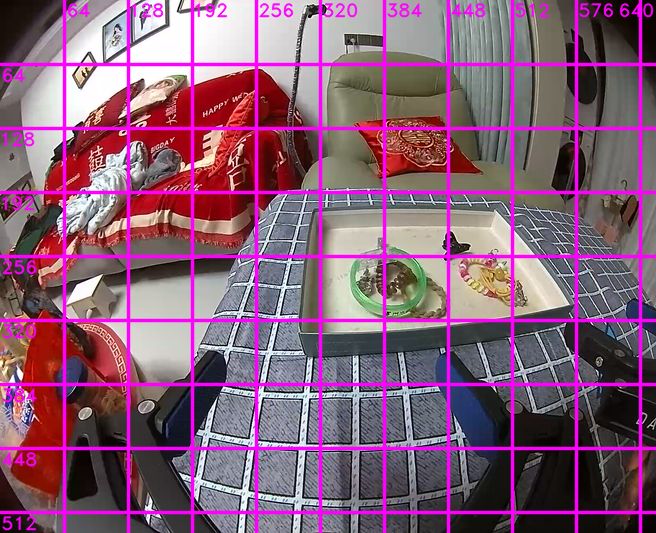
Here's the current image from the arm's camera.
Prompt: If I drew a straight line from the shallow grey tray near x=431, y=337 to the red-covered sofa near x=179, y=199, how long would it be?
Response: Around 102.8cm

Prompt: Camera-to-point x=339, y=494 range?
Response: Around 12.6cm

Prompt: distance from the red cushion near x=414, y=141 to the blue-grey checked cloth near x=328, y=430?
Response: Around 98.3cm

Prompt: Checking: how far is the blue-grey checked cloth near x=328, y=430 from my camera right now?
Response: Around 16.4cm

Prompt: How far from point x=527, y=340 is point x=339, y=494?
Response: Around 22.4cm

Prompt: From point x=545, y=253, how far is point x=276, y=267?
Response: Around 41.3cm

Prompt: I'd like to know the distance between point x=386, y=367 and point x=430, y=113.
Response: Around 126.6cm

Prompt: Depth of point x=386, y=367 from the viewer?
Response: Around 19.8cm

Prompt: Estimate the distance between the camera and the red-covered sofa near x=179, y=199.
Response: Around 85.3cm

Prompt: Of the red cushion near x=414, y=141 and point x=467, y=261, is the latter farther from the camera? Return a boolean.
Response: False

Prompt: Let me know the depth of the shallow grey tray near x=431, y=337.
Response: Around 19.3cm

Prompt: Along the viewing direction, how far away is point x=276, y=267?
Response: Around 30.7cm

